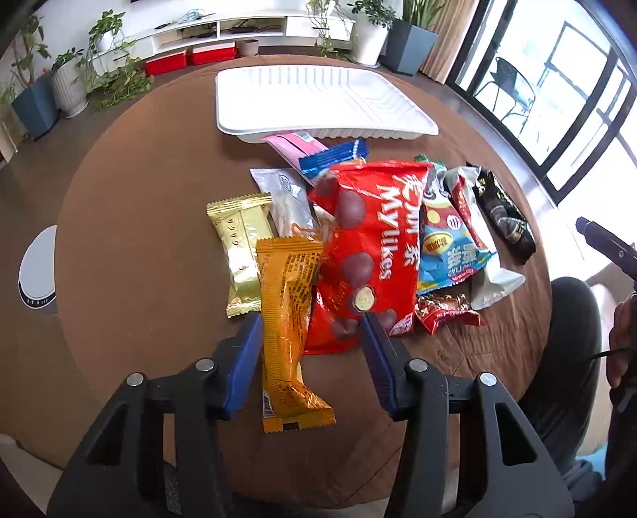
Query: How far does the spot at [405, 97] sit from the spot at [237, 158] (cm)? Reply in plain English.
Result: Measured point to point, the spot at [237, 158] and the spot at [405, 97] are 32.3 cm apart.
Query: whats closer to the camera the spot at [153, 124] or the spot at [411, 311]
Reply in plain English.
Result: From the camera's viewpoint, the closer of the spot at [153, 124] and the spot at [411, 311] is the spot at [411, 311].
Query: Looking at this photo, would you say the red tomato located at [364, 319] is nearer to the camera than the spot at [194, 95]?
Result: This image doesn't seem to have a red tomato in it.
Query: Find the empty white tray. Give the pixel, then the depth in cm.
Result: [319, 100], 35.8 cm
Query: how far away is the orange packet located at [287, 319] from the camera in this shot
(Unit: cm) Reply in plain English.
Result: From where the picture was taken, the orange packet located at [287, 319] is about 14.3 cm away.
Query: Locate the round brown table with one point.
Result: [139, 239]
Query: At what distance from the camera does the blue bag located at [446, 247] appear (cm)? Reply in plain English.
Result: Along the camera's viewing axis, the blue bag located at [446, 247] is 18.2 cm out.
